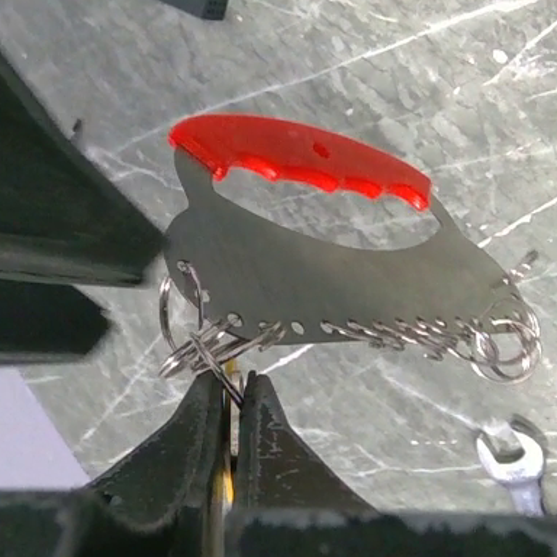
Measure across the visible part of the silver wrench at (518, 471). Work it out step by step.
Actual size ≈ 3.5 cm
Edges: (488, 473), (543, 471)
Size in the image = √((543 − 488)² + (473 − 471)²) = 55 px
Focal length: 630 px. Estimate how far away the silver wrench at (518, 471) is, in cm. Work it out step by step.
Distance = focal length × actual size / size in the image = 630 × 3.5 / 55 = 40.1 cm
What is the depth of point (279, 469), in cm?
8.7
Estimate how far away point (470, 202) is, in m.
0.380
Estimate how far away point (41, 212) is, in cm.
11.0
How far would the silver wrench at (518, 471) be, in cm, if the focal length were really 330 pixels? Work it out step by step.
Distance = focal length × actual size / size in the image = 330 × 3.5 / 55 = 21.0 cm
